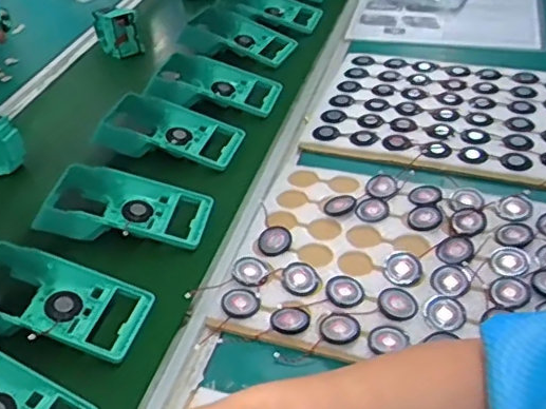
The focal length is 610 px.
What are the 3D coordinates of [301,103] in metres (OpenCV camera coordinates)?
(0.041, -0.145, 0.881)

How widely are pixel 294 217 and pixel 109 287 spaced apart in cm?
20.8

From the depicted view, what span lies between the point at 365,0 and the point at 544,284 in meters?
0.73

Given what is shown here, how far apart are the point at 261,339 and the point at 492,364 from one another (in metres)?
0.22

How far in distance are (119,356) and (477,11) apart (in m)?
0.89

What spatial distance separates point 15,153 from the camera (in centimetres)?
80.4

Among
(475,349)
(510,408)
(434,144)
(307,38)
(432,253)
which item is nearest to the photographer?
(510,408)

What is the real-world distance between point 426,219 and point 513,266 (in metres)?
0.10

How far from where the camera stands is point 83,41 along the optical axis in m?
1.08

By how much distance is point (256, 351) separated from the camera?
1.794 ft

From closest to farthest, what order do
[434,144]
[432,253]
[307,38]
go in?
[432,253], [434,144], [307,38]

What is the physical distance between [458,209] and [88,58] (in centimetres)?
73.8

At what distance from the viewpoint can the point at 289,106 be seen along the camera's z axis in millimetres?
889

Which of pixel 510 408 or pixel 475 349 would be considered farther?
pixel 475 349

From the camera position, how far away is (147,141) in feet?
2.60

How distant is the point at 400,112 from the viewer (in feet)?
2.69

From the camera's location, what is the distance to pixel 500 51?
99.0 cm

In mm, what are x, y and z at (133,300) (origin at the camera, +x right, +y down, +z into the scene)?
(-137, 95, 603)

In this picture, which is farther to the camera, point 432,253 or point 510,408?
point 432,253

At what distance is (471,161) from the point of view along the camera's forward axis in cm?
73.2

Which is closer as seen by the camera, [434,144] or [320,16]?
[434,144]

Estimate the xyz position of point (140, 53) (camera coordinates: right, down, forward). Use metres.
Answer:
(-0.232, -0.266, 1.075)

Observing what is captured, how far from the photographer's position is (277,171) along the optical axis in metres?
0.74
